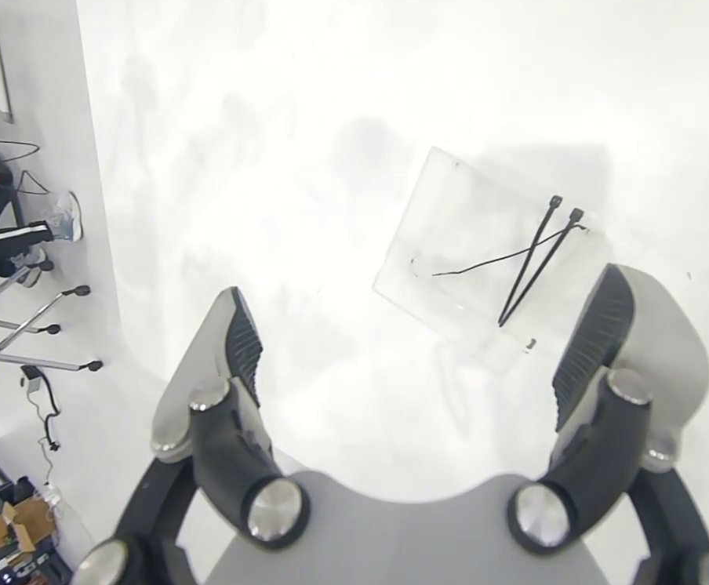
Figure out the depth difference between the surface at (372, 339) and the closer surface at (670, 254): about 126 millimeters
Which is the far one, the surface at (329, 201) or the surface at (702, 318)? the surface at (329, 201)
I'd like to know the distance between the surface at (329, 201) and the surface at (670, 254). about 216 millimeters
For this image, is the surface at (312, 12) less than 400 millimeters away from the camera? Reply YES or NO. YES
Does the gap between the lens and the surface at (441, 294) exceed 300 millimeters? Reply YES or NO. NO
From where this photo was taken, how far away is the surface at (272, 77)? about 264 millimeters
